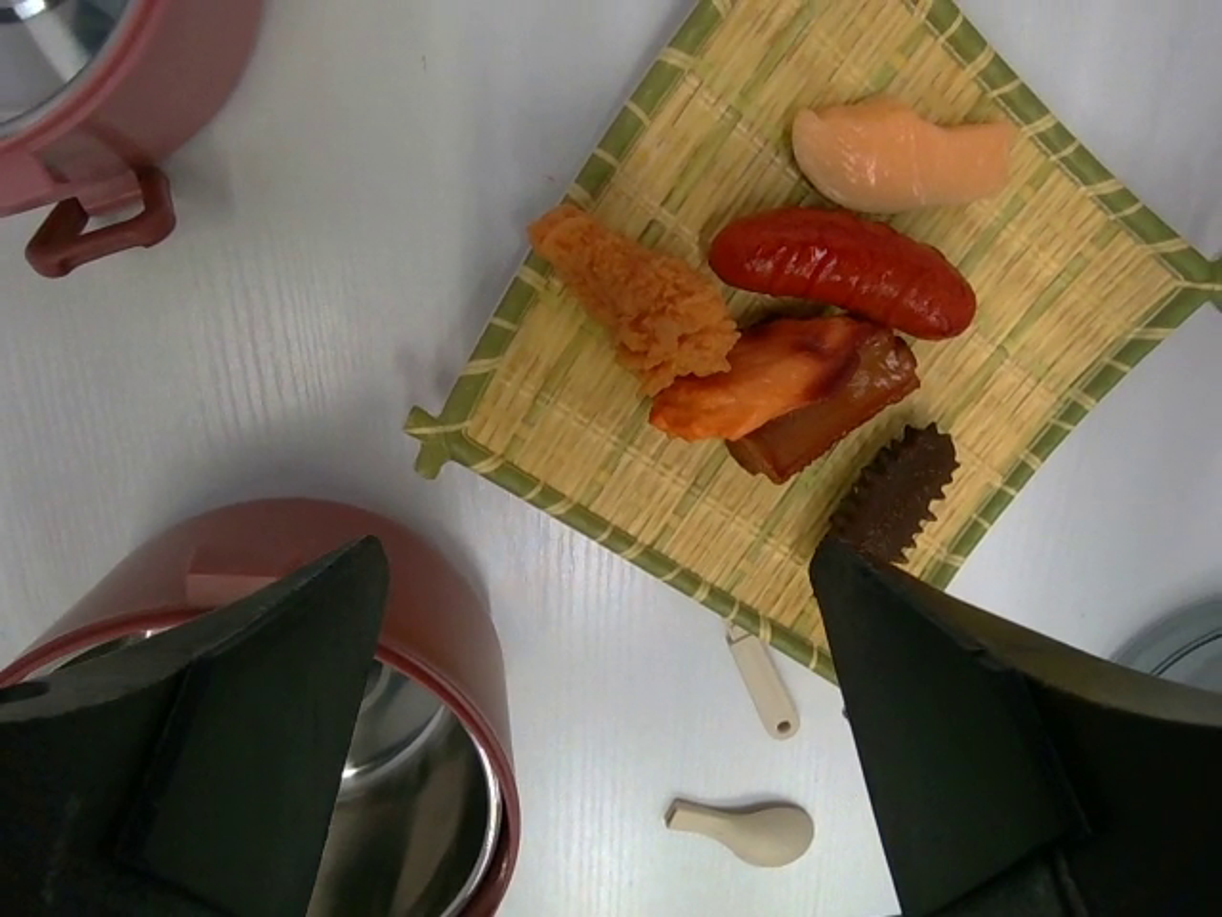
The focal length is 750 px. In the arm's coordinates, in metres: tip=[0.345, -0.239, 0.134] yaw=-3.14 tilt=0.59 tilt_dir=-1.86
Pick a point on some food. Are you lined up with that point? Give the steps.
Food: pixel (663, 314)
Where the gripper would land: (546, 427)
Offset right in the image ≈ 0.031 m
Offset up in the image ≈ 0.041 m
Image right, in the arm's axes = (cos(yaw), sin(yaw)) = (cos(-3.14), sin(-3.14)) = (-1.000, -0.002)
Image up, in the arm's axes = (-sin(yaw), cos(yaw)) = (0.002, -1.000)
Move = offset right × image right + offset up × image up = 0.031 × (-1.000, -0.002) + 0.041 × (0.002, -1.000) = (-0.031, -0.041) m
Goal = tip + move = (0.345, -0.239) + (-0.031, -0.041) = (0.314, -0.280) m
Distance to move = √((-0.031)² + (-0.041)²) = 0.051 m
Lined up (within 0.02 m)? 0.051 ≥ 0.02, so no
